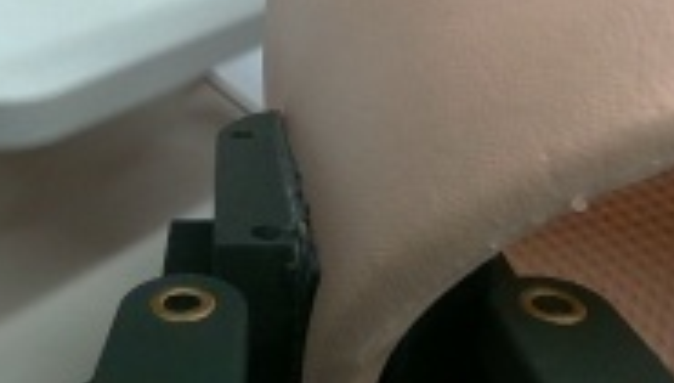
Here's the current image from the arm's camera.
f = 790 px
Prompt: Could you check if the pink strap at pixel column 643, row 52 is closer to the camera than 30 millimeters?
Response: no

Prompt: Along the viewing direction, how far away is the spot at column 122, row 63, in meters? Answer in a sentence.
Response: The range from the camera to the spot at column 122, row 63 is 0.164 meters.

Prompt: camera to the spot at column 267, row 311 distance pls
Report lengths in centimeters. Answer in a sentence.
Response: The range from the camera to the spot at column 267, row 311 is 7.9 centimeters.

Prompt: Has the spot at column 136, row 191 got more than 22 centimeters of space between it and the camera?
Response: yes

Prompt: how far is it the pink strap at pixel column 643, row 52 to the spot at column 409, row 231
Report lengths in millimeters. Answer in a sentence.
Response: The vector from the pink strap at pixel column 643, row 52 to the spot at column 409, row 231 has a length of 24 millimeters.

